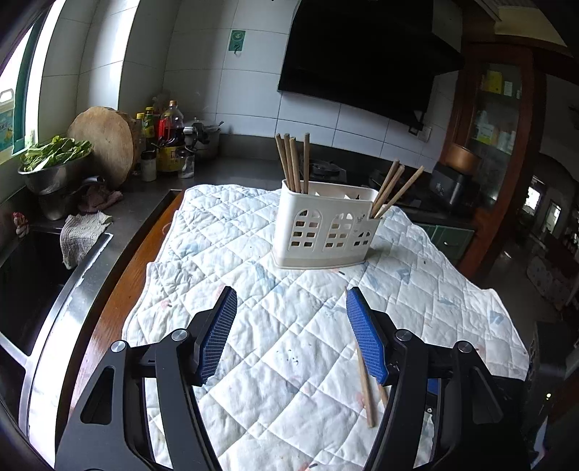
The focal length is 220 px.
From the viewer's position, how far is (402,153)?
4.109ft

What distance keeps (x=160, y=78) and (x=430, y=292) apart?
1.363 m

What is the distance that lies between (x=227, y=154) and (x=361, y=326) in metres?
1.155

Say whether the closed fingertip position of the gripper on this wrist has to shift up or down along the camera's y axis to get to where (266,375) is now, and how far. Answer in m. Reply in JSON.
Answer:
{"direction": "down", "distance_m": 0.128}

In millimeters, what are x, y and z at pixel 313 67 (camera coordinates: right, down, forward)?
(105, -808, 865)

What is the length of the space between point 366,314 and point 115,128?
0.749 meters

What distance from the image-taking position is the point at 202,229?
1.489ft

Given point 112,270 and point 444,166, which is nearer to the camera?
point 112,270

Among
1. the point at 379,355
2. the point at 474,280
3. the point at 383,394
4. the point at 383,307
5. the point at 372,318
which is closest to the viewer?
the point at 379,355

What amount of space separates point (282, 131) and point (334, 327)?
3.477 ft

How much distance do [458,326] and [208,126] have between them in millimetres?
1074

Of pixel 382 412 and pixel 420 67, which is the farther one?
pixel 420 67

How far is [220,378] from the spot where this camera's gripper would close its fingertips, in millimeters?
168

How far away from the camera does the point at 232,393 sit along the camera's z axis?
19.1 cm

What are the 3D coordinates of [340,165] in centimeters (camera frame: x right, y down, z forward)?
(27.7, -39.2, 122.2)

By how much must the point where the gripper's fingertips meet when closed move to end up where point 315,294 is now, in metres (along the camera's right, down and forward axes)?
(0.037, 0.062, 0.219)

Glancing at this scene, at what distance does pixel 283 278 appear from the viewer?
14.59 inches

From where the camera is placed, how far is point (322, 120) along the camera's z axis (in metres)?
1.094

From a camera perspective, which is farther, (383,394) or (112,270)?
(112,270)

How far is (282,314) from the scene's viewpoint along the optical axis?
0.995 feet

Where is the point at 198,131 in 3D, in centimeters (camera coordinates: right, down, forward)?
(-35.4, -38.8, 72.8)

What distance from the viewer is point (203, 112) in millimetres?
969

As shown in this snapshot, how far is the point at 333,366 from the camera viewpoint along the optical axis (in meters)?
0.241

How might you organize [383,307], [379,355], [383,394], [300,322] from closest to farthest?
[379,355] < [383,394] < [300,322] < [383,307]

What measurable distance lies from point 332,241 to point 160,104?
1044mm

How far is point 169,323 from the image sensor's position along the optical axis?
0.249m

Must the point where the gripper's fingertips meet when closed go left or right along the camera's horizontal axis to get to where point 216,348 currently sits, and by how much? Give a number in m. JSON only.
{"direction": "left", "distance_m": 0.031}
